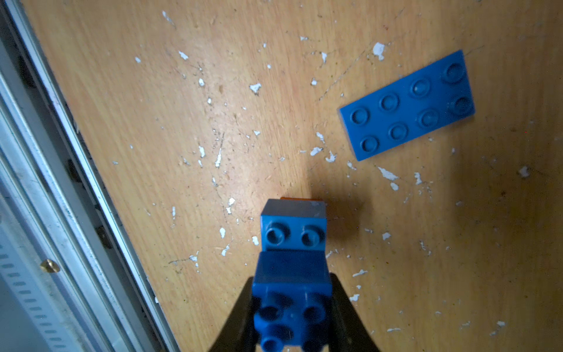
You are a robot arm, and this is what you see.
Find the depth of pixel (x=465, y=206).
13.4 cm
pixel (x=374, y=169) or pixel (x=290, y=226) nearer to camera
pixel (x=290, y=226)
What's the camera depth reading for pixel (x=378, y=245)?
15.1 cm
